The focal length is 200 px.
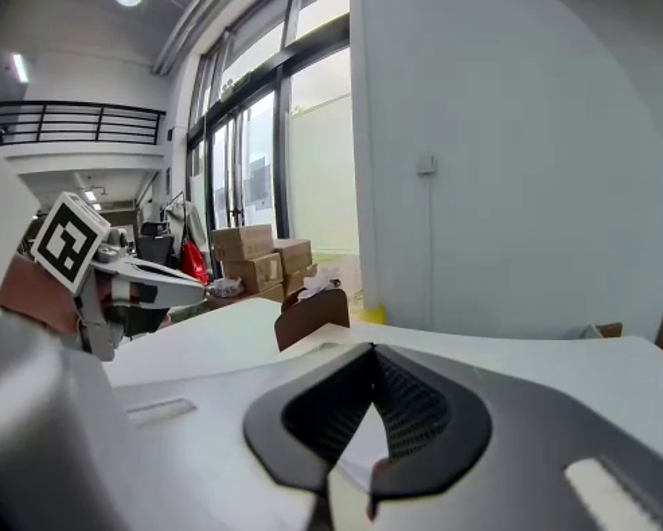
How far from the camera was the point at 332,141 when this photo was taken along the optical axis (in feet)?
4.50

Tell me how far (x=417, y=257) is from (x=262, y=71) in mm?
2356

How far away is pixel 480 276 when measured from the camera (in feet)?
2.40

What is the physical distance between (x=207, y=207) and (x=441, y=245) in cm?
301.4

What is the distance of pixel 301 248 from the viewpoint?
1.36m

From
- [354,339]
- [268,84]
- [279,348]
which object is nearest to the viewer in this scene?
[354,339]

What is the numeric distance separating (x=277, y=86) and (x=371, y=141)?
1.42 m

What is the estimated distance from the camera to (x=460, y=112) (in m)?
0.61

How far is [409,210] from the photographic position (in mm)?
865

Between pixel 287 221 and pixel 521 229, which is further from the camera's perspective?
pixel 287 221

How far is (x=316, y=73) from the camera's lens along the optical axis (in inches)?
52.67

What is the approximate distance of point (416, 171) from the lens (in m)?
0.80

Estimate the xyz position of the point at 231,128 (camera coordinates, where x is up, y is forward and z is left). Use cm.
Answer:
(160.9, 210.7, 127.9)

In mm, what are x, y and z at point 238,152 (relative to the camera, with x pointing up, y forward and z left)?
(1246, 2083, 1103)

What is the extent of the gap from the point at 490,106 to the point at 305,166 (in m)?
1.37

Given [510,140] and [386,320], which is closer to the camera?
[510,140]

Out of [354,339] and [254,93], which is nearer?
[354,339]

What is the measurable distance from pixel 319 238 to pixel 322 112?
1.03 metres

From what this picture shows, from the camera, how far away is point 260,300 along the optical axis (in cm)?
74.7

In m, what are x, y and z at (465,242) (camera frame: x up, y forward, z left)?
(0.091, 0.743, -0.572)

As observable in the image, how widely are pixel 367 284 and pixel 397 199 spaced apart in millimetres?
470

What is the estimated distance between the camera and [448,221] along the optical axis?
0.77 metres

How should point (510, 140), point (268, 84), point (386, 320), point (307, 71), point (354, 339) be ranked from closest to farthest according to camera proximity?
point (354, 339), point (510, 140), point (386, 320), point (307, 71), point (268, 84)
